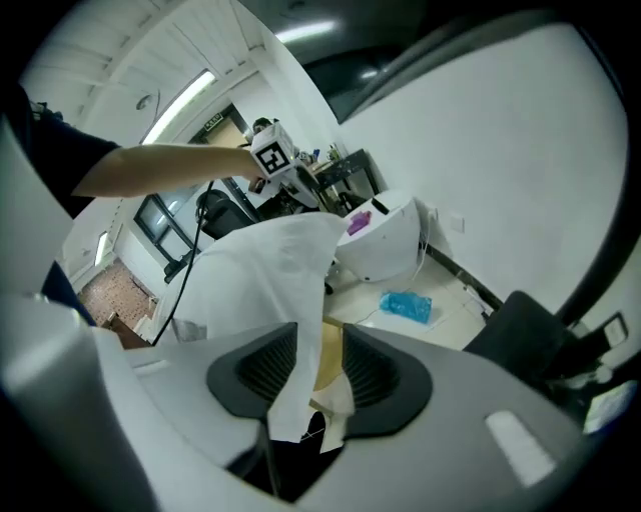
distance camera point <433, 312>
Roughly 728 millimetres

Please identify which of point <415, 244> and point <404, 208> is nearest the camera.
Point <404, 208>

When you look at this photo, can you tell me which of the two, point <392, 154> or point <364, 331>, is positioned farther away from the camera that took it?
Point <392, 154>

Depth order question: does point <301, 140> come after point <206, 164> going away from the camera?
Yes

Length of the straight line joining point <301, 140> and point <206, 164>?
Roughly 2174 millimetres

